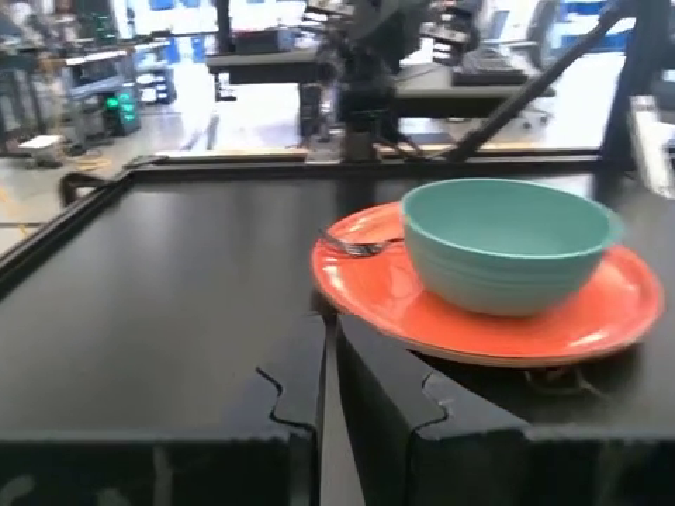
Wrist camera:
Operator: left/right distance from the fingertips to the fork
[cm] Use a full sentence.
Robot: For the fingers to line up with the fork, the hand should shift 5.4 cm to the right.
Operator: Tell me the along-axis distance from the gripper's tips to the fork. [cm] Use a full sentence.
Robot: The forward distance from the fingertips along the tool axis to the fork is 30.6 cm.
